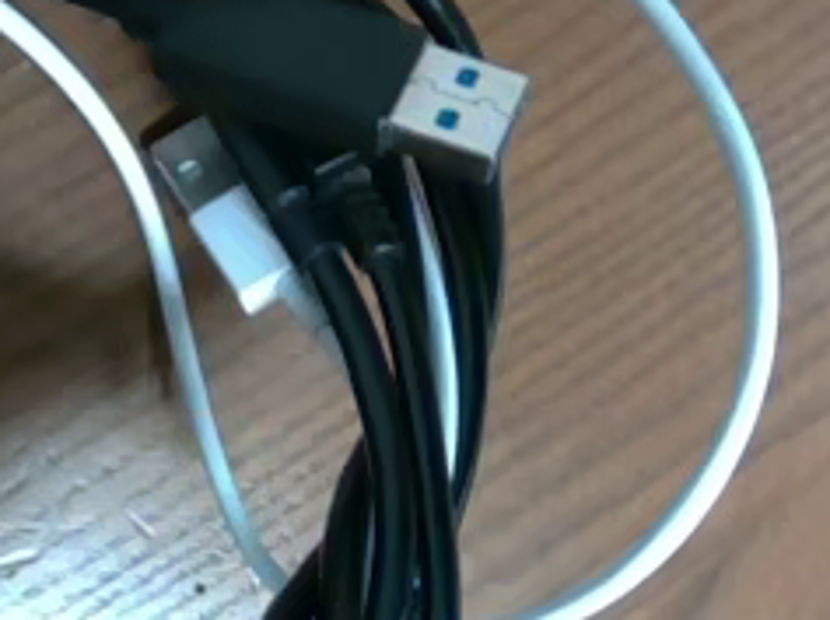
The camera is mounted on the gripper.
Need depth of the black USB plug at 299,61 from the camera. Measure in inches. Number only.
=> 4.7
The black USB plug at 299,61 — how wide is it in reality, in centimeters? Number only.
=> 1.5
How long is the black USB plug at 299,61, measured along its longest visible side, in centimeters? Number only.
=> 4.0
